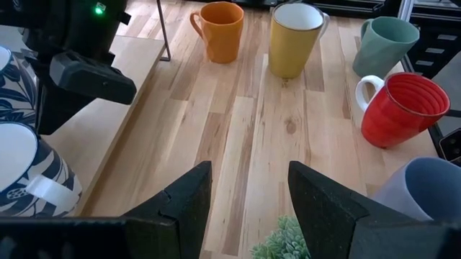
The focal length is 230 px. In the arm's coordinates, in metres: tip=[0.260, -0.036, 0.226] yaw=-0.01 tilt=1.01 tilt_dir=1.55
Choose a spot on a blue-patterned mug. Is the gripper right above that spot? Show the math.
Blue-patterned mug: at (40, 187)
Where the gripper would land: below the image
Error right in the image ≈ -0.178 m
Error up in the image ≈ 0.034 m
Image right, in the arm's axes = (cos(yaw), sin(yaw)) = (cos(-0.01), sin(-0.01)) = (1.000, -0.010)
Image up, in the arm's axes = (-sin(yaw), cos(yaw)) = (0.010, 1.000)
Move = error right × image right + error up × image up = -0.178 × (1.000, -0.010) + 0.034 × (0.010, 1.000) = (-0.178, 0.036) m
New position = tip + move = (0.260, -0.036) + (-0.178, 0.036) = (0.082, 0.000) m
Distance to move = √((-0.178)² + 0.036²) = 0.182 m
Lined up (within 0.02 m)? 0.182 ≥ 0.02, so no
